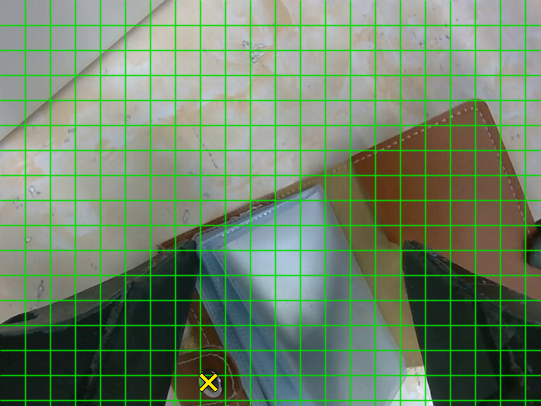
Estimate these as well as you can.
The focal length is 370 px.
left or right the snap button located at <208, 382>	left
